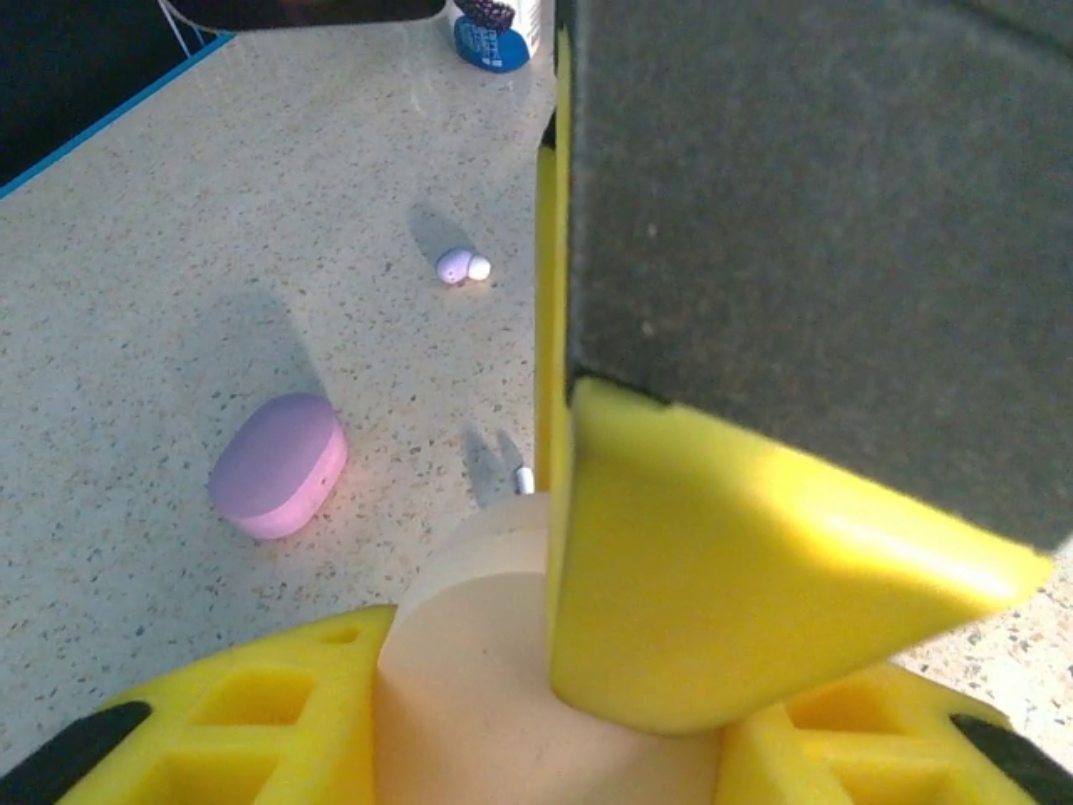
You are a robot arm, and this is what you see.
Input: How far away from the viewer does the purple case sit? A rough figure will do. Tell me briefly.
Output: Approximately 10 inches.
Input: Before the grasp: does the purple case fit within a 0.91 inches grip aperture? Write 1 for yes and 0 for no.
Output: 0
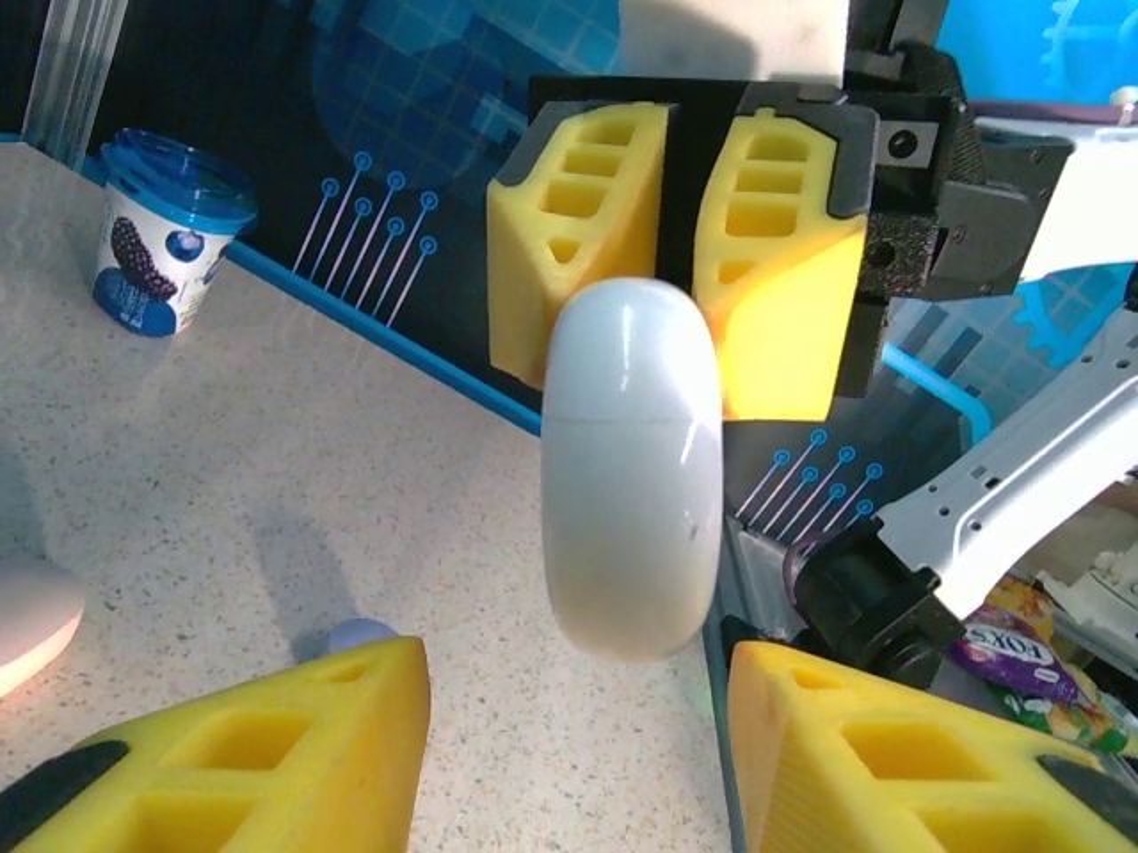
Input: How far away from the viewer does the white oval case sit? A rough figure will do. Tell me briefly.
Output: Approximately 3 inches.
